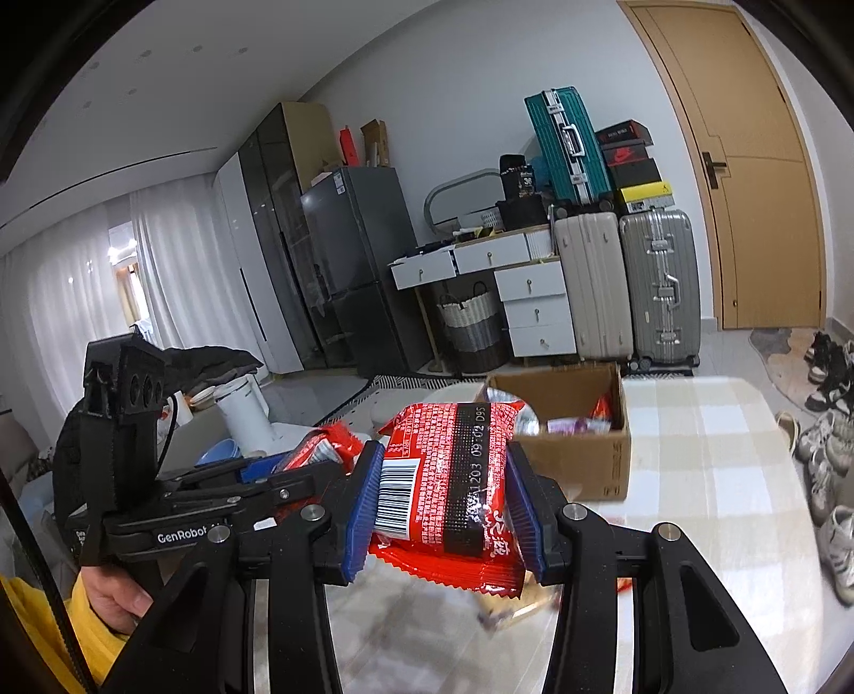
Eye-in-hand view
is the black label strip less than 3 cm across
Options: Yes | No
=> Yes
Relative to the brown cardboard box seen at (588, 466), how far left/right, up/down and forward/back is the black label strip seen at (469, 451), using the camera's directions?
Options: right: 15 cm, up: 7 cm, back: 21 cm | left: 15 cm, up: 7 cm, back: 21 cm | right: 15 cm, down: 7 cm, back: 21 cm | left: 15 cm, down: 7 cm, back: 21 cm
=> left: 15 cm, up: 7 cm, back: 21 cm
